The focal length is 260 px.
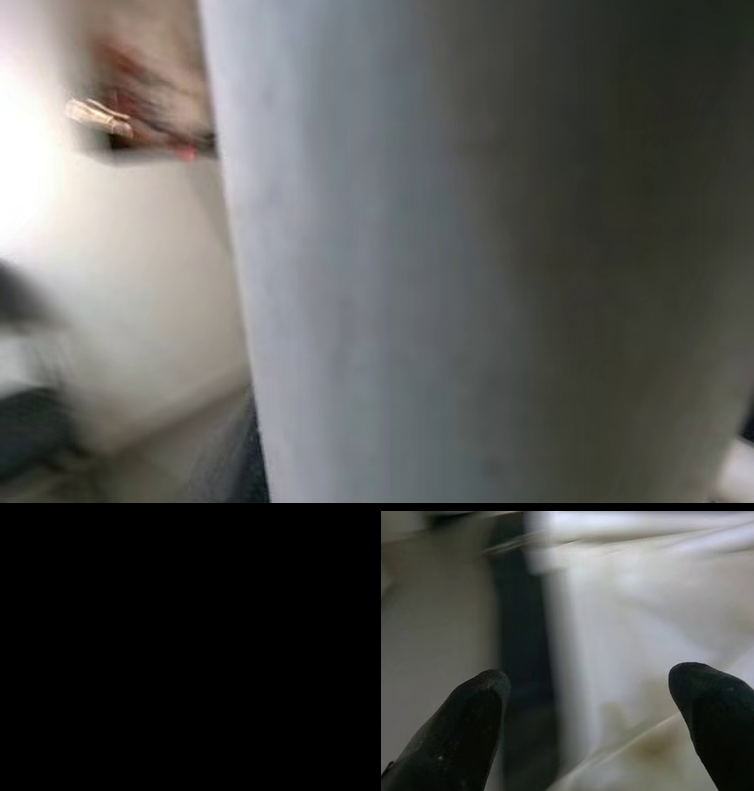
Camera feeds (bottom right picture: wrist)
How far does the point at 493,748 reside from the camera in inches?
3.15

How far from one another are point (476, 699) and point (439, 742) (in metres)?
0.015

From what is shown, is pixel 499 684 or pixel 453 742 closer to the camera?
pixel 453 742

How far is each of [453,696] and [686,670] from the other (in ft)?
0.253

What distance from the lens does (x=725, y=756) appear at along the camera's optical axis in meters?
0.068

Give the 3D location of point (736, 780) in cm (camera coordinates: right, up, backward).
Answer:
(4.4, -3.3, -6.5)

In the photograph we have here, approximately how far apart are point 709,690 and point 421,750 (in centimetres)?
7.8

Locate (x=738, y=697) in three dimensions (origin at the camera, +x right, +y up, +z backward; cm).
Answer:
(4.6, -1.3, -6.8)

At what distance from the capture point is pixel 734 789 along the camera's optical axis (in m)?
0.066

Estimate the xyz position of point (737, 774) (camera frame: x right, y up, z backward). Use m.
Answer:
(0.044, -0.032, -0.065)

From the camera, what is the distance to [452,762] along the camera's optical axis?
61mm

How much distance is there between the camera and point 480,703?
0.244 ft

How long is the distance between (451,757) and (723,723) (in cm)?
6.9

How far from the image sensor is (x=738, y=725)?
0.063 metres

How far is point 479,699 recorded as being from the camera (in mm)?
75

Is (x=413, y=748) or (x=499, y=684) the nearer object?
(x=413, y=748)

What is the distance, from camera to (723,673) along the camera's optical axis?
8.0 centimetres

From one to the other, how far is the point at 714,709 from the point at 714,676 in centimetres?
1.3

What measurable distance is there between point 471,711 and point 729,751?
0.070m

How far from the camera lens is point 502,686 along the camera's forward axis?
0.299 ft
